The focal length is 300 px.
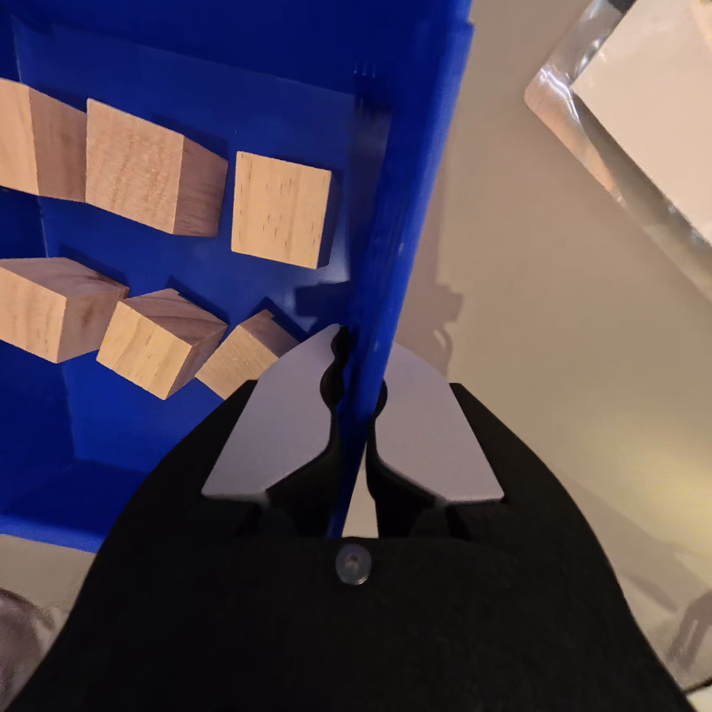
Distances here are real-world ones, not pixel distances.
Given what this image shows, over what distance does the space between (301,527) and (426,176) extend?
9.9 centimetres

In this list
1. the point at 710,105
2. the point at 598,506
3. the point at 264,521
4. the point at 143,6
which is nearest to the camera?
the point at 264,521

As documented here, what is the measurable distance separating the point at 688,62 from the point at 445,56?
0.511 ft

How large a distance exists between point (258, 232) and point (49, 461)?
213mm

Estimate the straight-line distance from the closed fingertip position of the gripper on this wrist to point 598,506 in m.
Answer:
0.224

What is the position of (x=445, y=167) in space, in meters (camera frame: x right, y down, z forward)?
(0.045, -0.095, 0.151)

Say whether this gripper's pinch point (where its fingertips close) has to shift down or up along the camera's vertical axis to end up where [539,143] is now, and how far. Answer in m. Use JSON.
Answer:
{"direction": "up", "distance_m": 0.093}

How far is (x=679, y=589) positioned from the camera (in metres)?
0.237

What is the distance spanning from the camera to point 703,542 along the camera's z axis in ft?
0.723

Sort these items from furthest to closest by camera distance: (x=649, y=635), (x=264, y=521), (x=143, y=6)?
(x=649, y=635) → (x=143, y=6) → (x=264, y=521)

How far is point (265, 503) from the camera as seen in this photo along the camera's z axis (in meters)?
0.061

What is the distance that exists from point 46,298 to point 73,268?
32mm

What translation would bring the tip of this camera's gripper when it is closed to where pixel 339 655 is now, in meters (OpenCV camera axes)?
(-0.002, 0.050, -0.103)

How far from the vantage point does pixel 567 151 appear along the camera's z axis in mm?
145

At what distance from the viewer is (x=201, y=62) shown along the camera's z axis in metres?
0.137

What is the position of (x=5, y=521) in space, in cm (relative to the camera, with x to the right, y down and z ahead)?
(-20.8, 9.8, 17.7)

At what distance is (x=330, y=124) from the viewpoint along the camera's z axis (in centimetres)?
14.2

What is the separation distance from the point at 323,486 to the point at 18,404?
0.215 m

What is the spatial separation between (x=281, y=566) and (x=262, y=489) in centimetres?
1.8

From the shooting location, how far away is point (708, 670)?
1.034ft

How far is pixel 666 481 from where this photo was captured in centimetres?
20.5

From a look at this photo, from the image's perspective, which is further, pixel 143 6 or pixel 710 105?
pixel 710 105

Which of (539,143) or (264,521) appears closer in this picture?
(264,521)

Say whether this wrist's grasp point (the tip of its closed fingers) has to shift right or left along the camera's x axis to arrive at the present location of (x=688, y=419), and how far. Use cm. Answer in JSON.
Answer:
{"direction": "right", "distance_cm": 21.0}

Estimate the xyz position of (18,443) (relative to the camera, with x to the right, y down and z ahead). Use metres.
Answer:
(-0.201, 0.052, 0.178)

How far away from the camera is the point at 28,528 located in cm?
17.9
